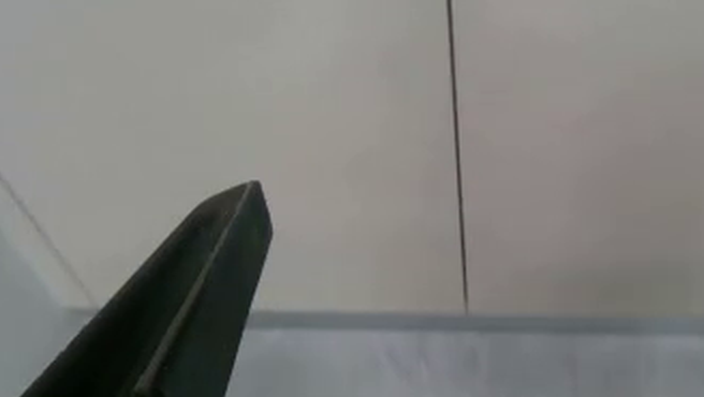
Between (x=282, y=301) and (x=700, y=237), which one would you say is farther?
(x=282, y=301)

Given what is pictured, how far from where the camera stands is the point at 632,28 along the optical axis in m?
0.493

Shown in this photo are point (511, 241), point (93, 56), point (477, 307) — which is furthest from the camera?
point (477, 307)

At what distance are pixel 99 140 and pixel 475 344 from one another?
52.3 cm

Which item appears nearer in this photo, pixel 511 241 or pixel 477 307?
pixel 511 241

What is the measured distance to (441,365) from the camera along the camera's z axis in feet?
2.998

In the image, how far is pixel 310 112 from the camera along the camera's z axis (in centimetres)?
60.6

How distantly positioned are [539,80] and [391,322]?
503 millimetres

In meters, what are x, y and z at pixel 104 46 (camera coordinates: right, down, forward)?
(-0.187, -0.117, 0.590)

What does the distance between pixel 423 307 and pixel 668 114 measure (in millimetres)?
370

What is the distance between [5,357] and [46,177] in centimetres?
22.4

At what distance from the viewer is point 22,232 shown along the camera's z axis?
2.628 feet

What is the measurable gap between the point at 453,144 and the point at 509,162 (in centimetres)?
5.3

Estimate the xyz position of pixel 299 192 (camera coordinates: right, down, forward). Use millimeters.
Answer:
(-46, -6, 683)

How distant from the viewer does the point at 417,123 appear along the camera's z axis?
1.956 ft

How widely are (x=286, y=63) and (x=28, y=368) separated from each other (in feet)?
1.665

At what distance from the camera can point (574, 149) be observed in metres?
0.588

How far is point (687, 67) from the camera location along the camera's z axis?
1.664ft

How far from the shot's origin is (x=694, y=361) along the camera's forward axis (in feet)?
2.745

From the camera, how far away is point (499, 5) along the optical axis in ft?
1.637

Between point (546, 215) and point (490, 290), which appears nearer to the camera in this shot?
point (546, 215)

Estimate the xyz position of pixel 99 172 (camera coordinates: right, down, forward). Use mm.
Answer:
(-228, -23, 705)

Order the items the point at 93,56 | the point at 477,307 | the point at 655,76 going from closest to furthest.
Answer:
the point at 655,76
the point at 93,56
the point at 477,307
